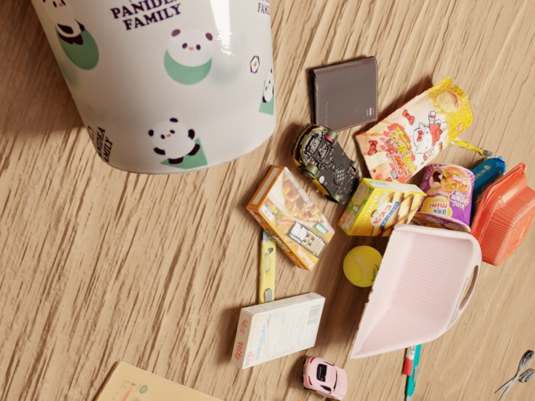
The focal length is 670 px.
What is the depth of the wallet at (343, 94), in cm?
94.9
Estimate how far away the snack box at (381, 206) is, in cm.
105.1
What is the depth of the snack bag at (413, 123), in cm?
106.6
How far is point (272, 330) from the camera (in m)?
0.953
